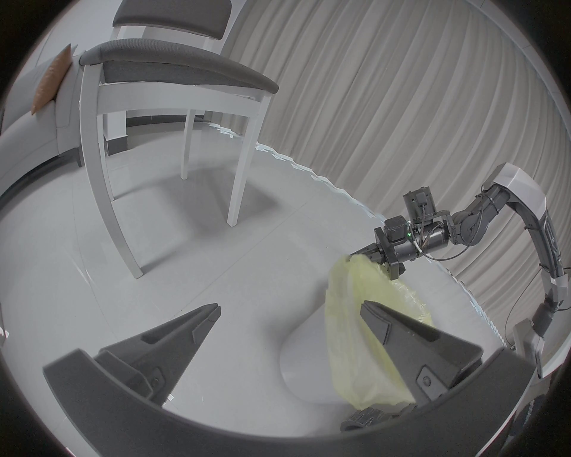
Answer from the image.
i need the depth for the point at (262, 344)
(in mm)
296 millimetres
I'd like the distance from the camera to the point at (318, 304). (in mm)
429 millimetres
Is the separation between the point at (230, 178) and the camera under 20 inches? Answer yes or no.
no
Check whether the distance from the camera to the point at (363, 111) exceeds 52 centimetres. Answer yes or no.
yes
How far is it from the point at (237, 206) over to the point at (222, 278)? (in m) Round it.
0.23 metres
